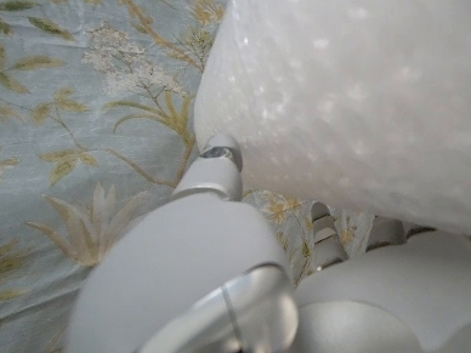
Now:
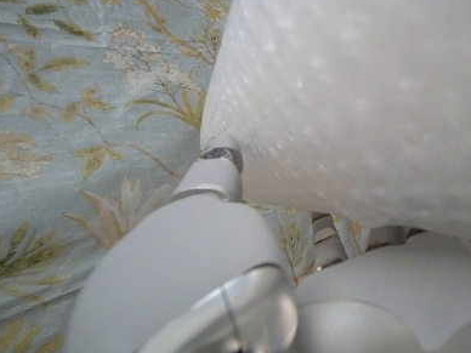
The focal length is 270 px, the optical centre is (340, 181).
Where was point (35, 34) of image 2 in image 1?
[7, 31]
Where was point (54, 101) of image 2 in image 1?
[23, 101]
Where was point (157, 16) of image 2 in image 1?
[142, 16]
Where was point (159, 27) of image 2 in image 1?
[144, 28]
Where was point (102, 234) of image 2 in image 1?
[69, 244]
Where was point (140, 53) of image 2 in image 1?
[121, 54]
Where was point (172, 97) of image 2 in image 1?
[155, 100]
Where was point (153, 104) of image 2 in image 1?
[133, 107]
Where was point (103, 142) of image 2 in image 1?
[76, 146]
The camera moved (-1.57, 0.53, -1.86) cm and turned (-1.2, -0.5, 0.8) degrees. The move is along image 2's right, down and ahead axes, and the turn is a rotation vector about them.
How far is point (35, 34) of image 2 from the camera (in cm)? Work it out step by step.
Same point in image 1: (7, 31)
Lens distortion: small, but non-square pixels can throw off triangulation
Depth ≈ 38.5 cm
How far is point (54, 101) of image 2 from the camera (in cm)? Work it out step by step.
Same point in image 1: (23, 101)
Lens distortion: small, but non-square pixels can throw off triangulation
Depth ≈ 37.2 cm
